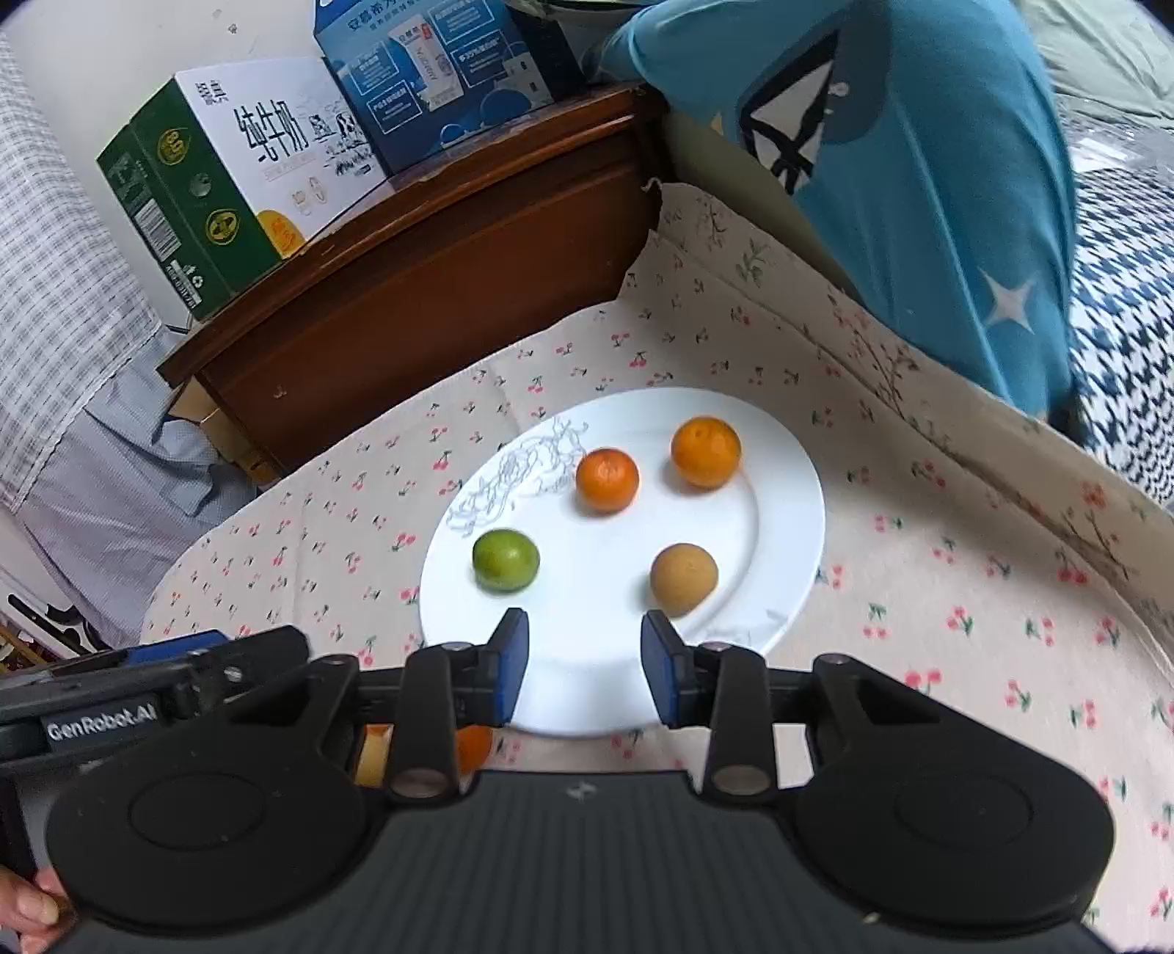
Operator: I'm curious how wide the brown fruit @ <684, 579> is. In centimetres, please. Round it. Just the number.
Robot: 3
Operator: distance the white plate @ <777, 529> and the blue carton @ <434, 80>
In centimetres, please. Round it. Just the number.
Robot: 58
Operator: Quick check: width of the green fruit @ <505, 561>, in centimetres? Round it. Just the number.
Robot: 3
